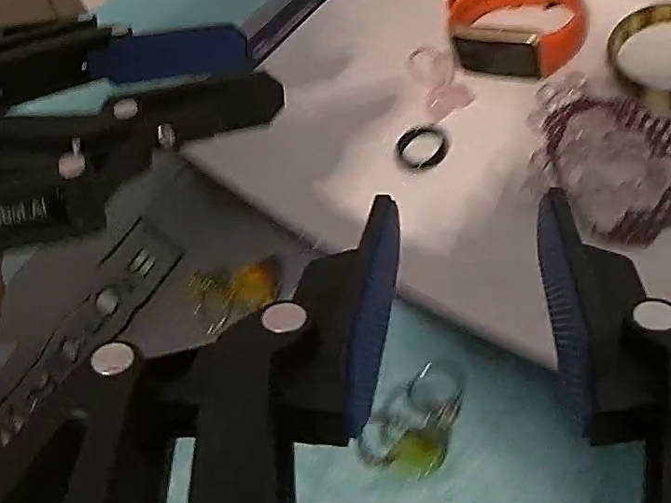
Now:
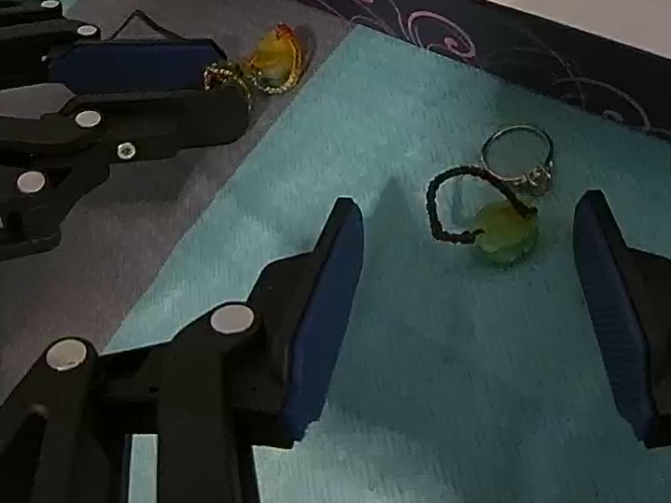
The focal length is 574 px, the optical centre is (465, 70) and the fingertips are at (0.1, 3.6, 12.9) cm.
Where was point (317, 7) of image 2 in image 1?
[288, 234]
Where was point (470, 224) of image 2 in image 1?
[391, 448]
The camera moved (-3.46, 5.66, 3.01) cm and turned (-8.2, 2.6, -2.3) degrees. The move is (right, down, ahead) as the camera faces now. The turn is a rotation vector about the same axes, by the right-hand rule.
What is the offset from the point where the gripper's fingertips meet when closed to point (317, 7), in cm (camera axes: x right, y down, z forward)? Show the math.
Same point in image 1: (288, 234)
Lens distortion: too large to triangulate
Depth by eye ≈ 19.3 cm
Right of the camera = (x - centre x) * depth / focal length = (317 - 465) * 19.3 / 574 = -5.0 cm
Down from the camera = (y - centre y) * depth / focal length = (7 - 70) * 19.3 / 574 = -2.1 cm
From the fingertips = (right, down, depth) - fingertips = (-5.0, -2.1, 19.3) - (0.1, 3.6, 12.9) = (-5.1, -5.7, 6.4) cm
Between the fingers? no
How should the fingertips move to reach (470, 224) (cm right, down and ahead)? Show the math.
Same point in image 1: (391, 448)
Lens distortion: too large to triangulate
Depth by eye ≈ 13.4 cm
Right of the camera = (x - centre x) * depth / focal length = (470 - 465) * 13.4 / 574 = 0.1 cm
Down from the camera = (y - centre y) * depth / focal length = (224 - 70) * 13.4 / 574 = 3.6 cm
From the fingertips = (right, down, depth) - fingertips = (0.1, 3.6, 13.4) - (0.1, 3.6, 12.9) = (0.0, 0.0, 0.5) cm
Between the fingers? yes
